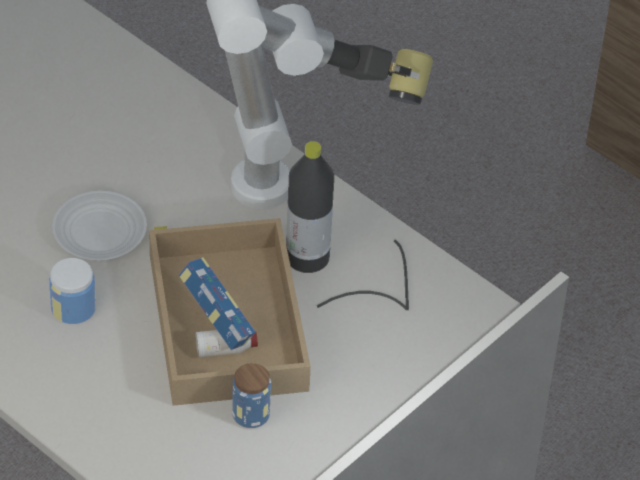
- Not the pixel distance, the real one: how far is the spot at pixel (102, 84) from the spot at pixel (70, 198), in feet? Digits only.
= 1.1
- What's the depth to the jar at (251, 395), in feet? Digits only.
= 14.5
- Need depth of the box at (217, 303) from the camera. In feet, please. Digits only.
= 14.9
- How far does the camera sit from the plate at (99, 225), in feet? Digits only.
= 15.8
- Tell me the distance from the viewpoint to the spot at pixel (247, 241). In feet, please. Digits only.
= 15.7
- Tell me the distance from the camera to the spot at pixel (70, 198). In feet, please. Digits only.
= 16.0
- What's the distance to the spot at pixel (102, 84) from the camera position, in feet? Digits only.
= 16.7
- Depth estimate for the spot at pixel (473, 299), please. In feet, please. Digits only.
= 15.5
